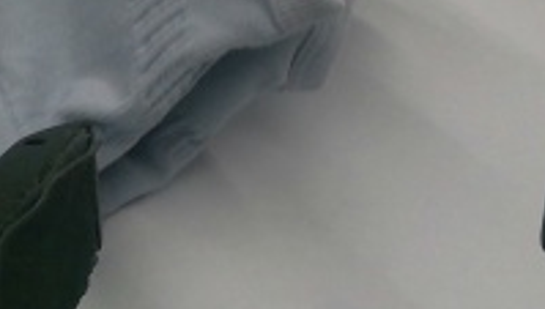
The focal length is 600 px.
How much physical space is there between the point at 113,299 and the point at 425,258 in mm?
99

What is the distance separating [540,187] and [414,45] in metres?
0.095

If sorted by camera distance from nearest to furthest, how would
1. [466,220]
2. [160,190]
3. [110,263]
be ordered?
[110,263]
[160,190]
[466,220]

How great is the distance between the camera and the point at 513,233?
21.5cm

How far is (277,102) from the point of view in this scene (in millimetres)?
230

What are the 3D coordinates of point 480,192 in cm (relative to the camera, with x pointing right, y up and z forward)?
(7.9, -1.4, 22.7)

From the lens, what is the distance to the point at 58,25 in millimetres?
170

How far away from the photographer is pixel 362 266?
185 mm

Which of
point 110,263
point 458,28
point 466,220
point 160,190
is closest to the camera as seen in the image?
point 110,263

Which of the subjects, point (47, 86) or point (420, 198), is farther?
point (420, 198)

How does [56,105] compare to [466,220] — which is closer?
[56,105]

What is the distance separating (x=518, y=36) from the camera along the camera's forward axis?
33.5 centimetres

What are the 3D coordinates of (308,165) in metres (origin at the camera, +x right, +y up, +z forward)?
(0.012, -0.004, 0.211)

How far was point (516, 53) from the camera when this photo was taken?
1.048ft

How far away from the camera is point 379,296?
179 mm

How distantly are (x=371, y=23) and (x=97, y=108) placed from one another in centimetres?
17.6

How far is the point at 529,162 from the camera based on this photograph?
24.9 centimetres

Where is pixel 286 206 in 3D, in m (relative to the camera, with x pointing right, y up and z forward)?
(0.004, -0.016, 0.194)

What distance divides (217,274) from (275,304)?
0.059 ft

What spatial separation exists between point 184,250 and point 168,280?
0.036 ft

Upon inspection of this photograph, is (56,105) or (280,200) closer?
(56,105)

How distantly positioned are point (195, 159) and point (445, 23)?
0.187m

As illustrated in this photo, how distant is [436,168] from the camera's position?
23.0 centimetres
